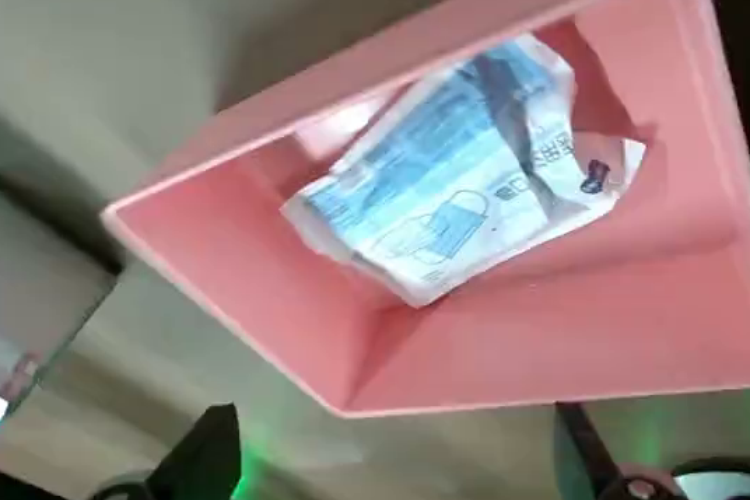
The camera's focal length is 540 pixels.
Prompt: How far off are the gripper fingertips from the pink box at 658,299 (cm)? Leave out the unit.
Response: 25.3

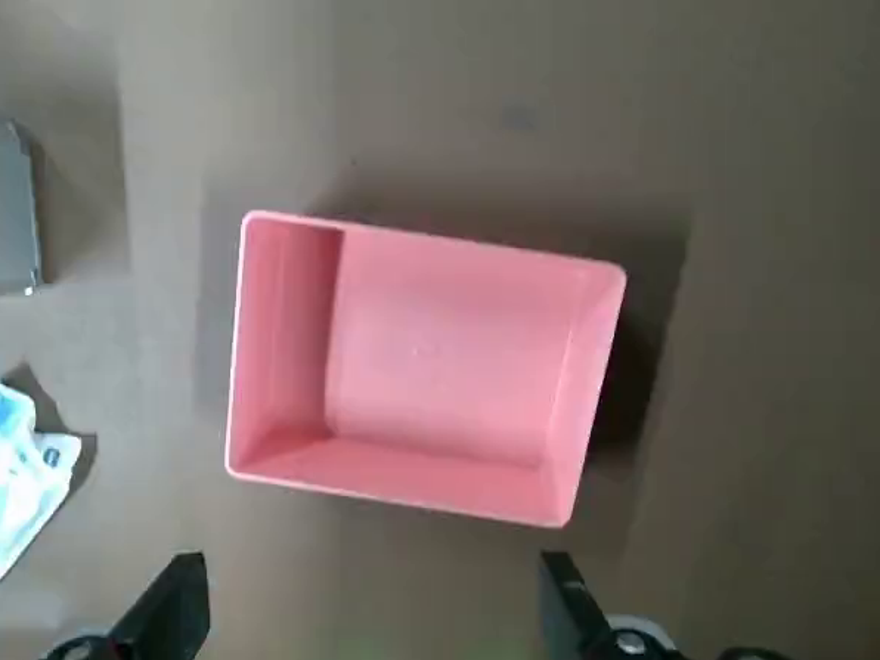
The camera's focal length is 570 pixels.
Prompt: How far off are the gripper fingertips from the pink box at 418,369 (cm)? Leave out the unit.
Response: 44.0

